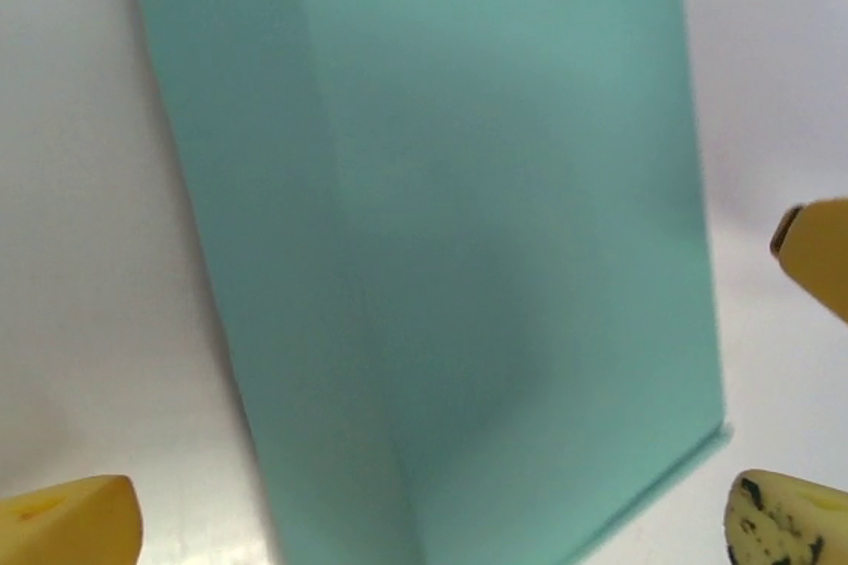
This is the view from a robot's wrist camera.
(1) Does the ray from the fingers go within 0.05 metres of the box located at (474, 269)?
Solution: Yes.
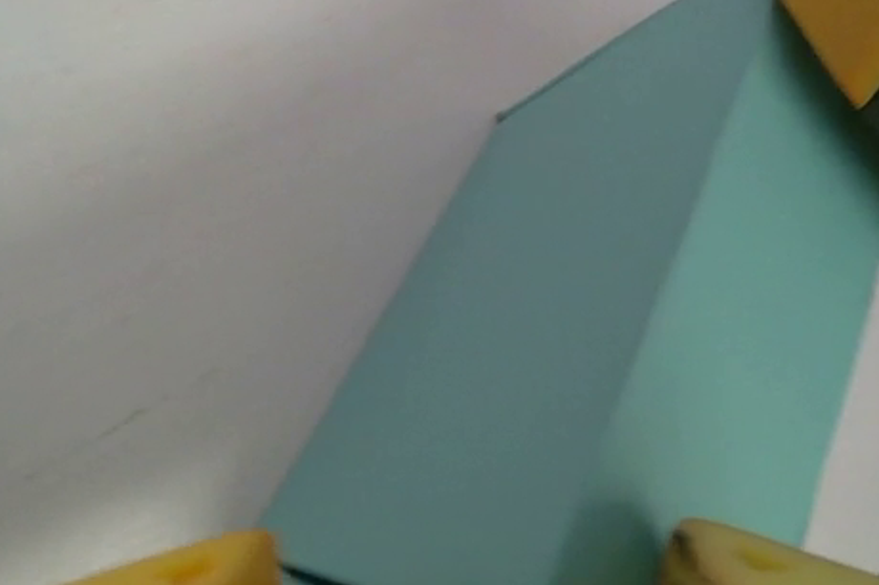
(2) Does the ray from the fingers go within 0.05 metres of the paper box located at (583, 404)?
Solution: Yes.
